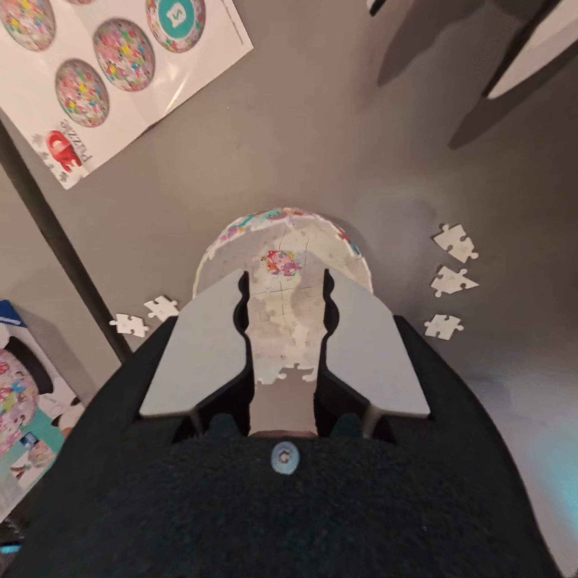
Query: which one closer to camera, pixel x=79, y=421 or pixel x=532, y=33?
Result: Pixel x=79, y=421.
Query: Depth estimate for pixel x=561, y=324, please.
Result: 25.6 cm.
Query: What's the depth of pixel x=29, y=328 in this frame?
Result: 29.0 cm.
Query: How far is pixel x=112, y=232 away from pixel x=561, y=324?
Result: 47.5 cm.
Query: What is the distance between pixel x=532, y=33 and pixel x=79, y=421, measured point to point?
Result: 20.5 cm.
